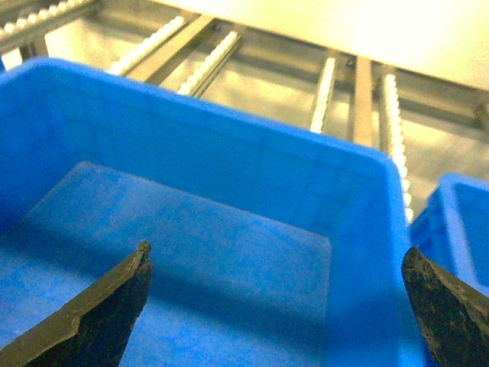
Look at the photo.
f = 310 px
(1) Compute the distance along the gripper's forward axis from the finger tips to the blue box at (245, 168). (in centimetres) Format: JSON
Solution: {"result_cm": 26.0}
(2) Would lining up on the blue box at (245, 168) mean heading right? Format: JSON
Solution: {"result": false}
